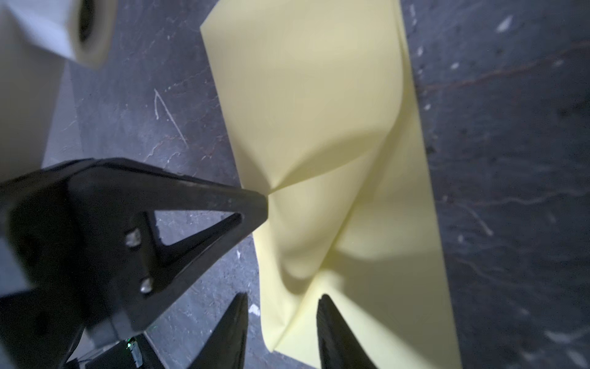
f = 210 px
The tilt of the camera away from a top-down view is 36°.
